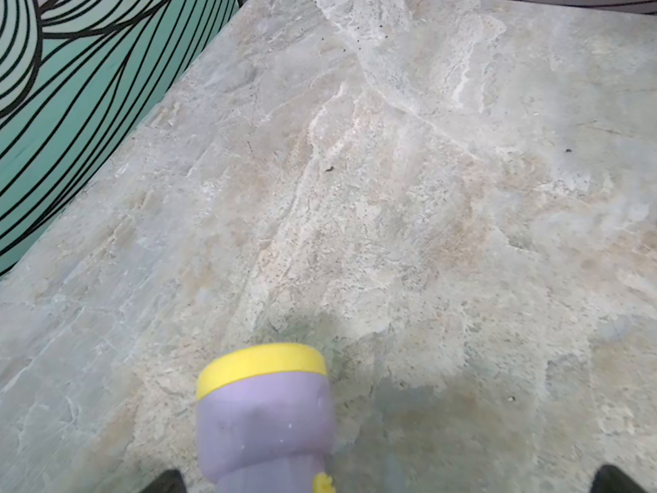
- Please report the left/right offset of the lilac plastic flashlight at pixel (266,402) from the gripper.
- 3.8 centimetres left.
